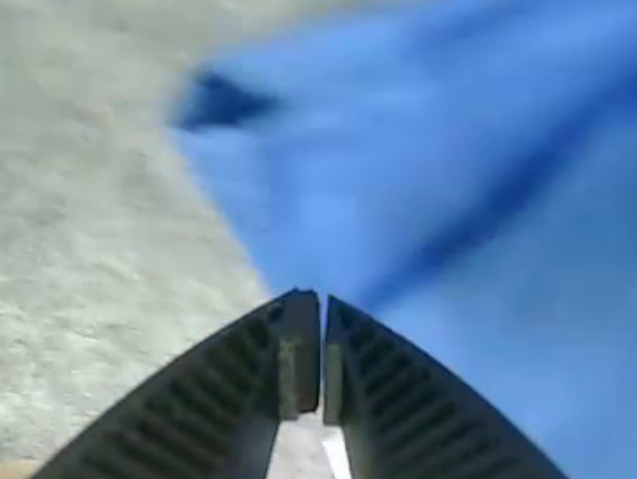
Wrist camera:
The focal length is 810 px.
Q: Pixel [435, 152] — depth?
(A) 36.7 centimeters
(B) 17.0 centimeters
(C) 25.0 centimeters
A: B
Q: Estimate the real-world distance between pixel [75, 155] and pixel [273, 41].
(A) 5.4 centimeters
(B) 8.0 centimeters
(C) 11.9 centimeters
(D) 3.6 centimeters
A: A
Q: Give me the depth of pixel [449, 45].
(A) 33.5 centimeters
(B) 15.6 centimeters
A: B
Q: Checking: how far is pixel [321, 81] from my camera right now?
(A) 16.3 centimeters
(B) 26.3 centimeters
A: A
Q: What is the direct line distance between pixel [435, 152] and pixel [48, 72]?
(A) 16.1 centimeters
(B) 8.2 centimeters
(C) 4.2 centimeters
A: B
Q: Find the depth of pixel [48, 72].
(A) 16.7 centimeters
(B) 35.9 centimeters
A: A
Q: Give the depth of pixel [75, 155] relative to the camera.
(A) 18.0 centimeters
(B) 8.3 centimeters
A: A
